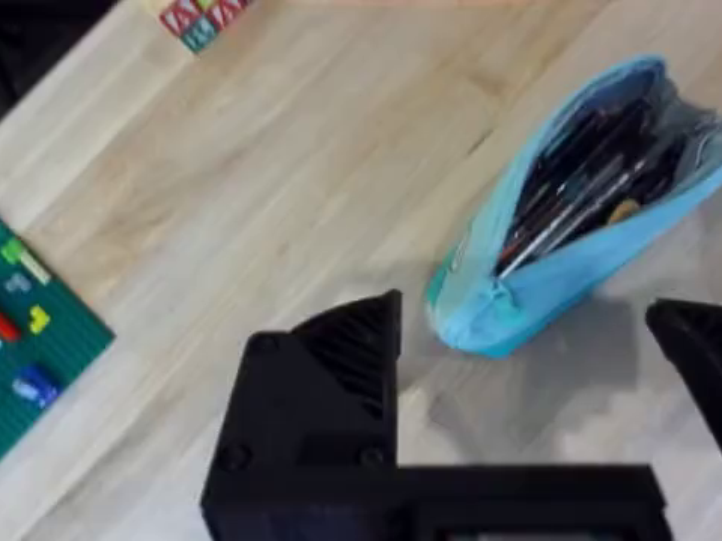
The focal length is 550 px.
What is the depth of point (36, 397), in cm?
41.7
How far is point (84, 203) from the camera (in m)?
0.45
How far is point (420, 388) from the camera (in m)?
0.41
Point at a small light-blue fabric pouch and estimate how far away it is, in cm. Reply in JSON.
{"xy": [488, 310], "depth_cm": 33.4}
